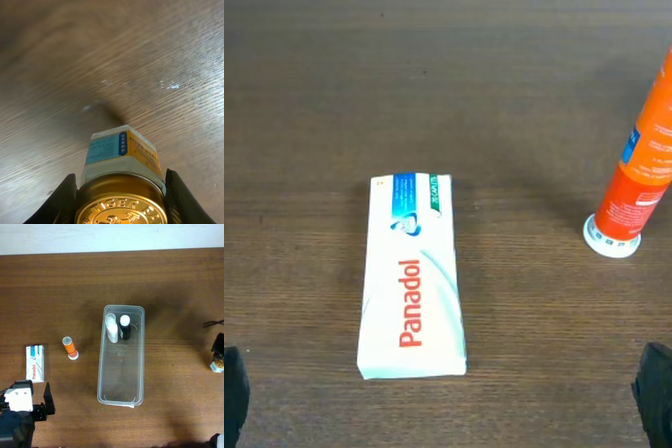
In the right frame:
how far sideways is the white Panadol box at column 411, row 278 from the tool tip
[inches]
0.7 in left
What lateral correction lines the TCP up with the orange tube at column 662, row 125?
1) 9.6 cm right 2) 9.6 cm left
1) 9.6 cm right
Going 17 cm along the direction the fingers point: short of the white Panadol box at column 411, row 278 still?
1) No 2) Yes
1) No
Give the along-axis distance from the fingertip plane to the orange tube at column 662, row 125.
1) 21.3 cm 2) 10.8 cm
2) 10.8 cm
